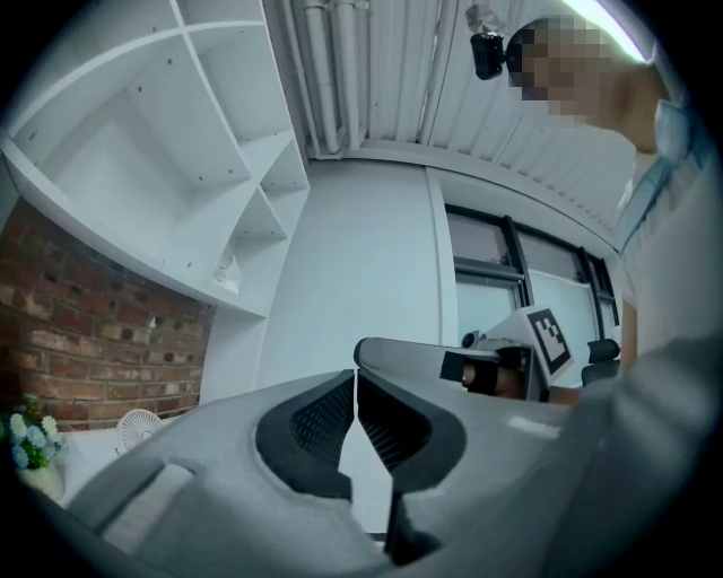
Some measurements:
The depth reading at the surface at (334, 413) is 3 inches.
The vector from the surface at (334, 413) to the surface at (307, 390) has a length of 1 inch.
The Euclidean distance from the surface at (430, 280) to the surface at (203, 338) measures 46 inches.
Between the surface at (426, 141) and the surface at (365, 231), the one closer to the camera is the surface at (365, 231).
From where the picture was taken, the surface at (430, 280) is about 37 inches away.
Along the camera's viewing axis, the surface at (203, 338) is 22 inches out.
